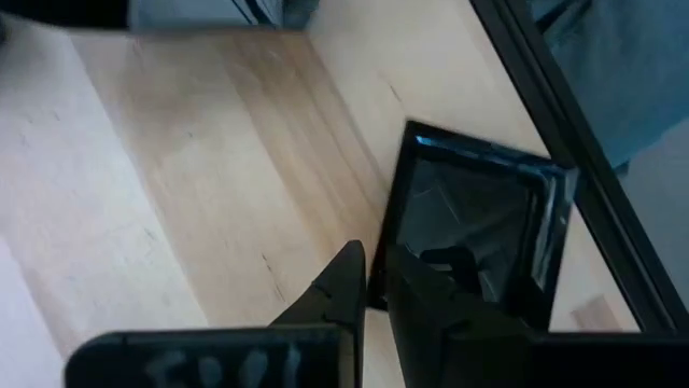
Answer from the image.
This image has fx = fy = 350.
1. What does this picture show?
A dark gripper is positioned over a light wooden surface, next to a shiny black tray-like object.
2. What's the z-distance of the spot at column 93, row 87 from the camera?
12.0 cm.
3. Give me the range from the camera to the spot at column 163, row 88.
12.3 cm.
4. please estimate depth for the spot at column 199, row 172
12.2 cm.
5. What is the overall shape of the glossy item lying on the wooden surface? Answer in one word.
Rectangular
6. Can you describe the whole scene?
A pale wooden tabletop fills much of the view, with a glossy black dish or tray resting on it. Dark gripper fingers reach in from the bottom, and a black rail runs along the right side. Bluish-grey material is visible beyond the rail.
